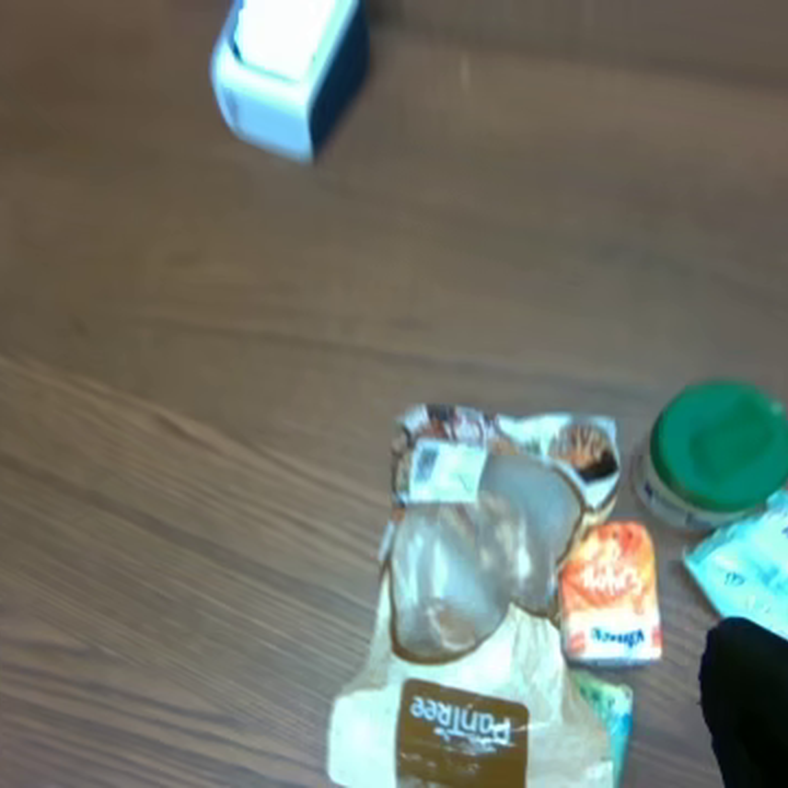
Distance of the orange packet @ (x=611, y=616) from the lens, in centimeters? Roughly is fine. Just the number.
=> 39
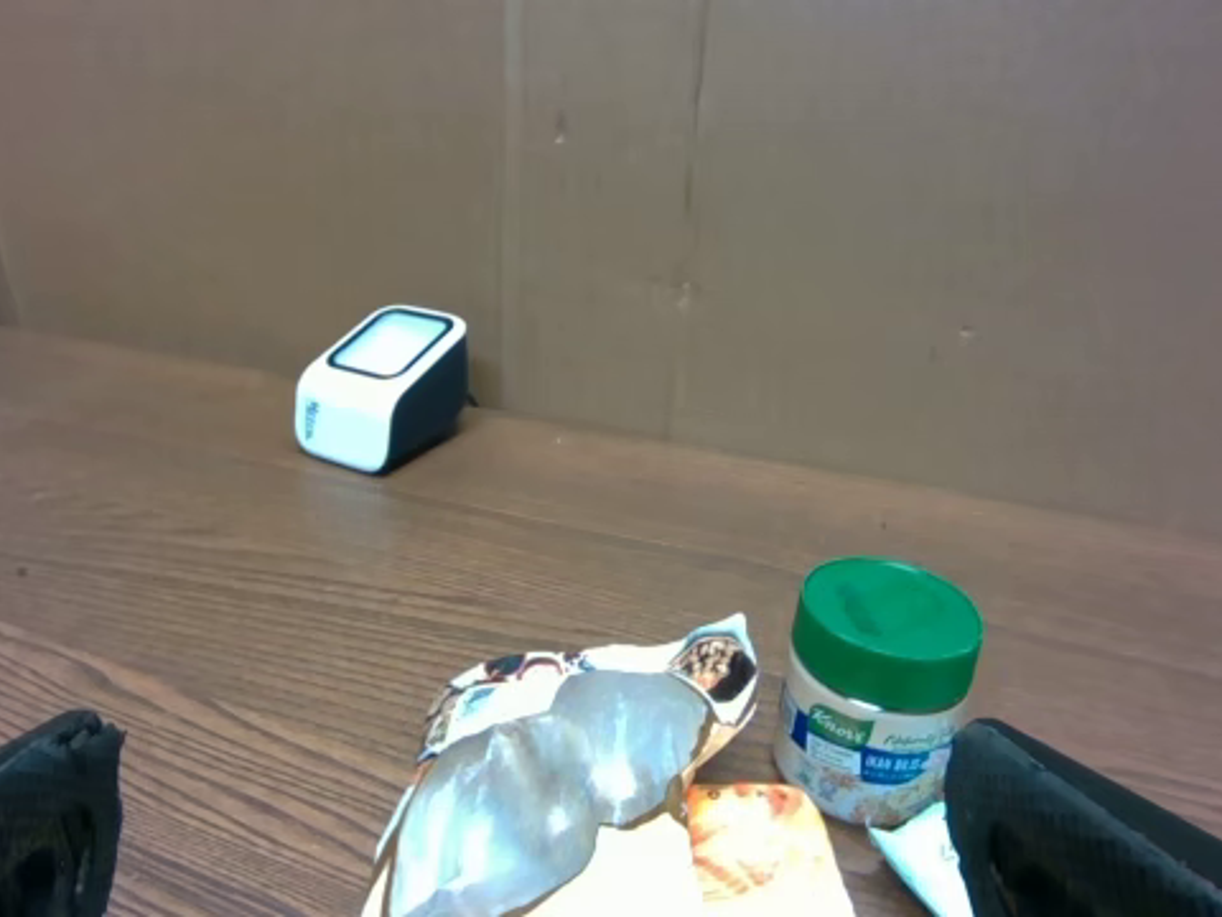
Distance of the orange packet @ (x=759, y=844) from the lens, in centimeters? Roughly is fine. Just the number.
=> 28
